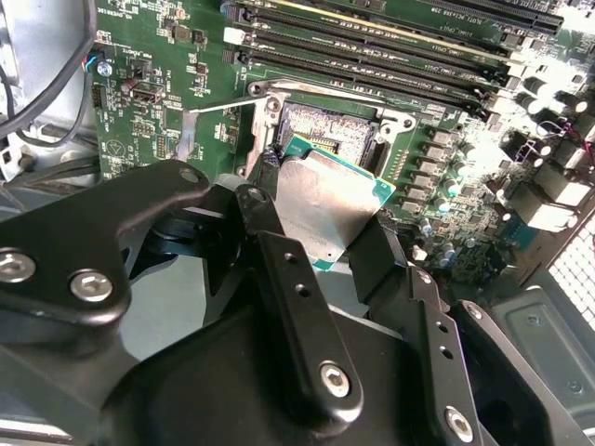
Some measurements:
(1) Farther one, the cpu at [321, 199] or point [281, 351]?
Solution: the cpu at [321, 199]
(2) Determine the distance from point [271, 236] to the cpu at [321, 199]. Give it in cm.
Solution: approx. 4.9 cm
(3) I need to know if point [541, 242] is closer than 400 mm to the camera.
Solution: yep
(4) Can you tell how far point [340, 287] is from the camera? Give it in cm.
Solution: approx. 27.8 cm
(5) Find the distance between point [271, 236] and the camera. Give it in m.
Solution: approx. 0.094 m
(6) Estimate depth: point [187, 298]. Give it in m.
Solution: approx. 0.235 m
